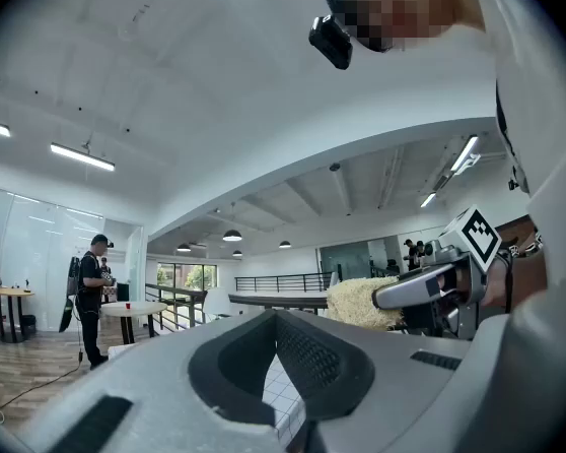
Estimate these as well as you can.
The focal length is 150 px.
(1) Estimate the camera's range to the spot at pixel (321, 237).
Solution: 20.9 feet
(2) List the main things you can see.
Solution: Gripper jaws, people, tables, railings, ceiling lights, a fuzzy item, a marker cube
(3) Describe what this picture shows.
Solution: A gripper's dark jaws are in the foreground of a bright white indoor space, with a fuzzy item held by another device on the right and a person standing by a round table on the left.
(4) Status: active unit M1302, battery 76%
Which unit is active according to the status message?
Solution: M1302
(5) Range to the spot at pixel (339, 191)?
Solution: 14.9 feet
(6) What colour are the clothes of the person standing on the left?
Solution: The person's clothes are black.
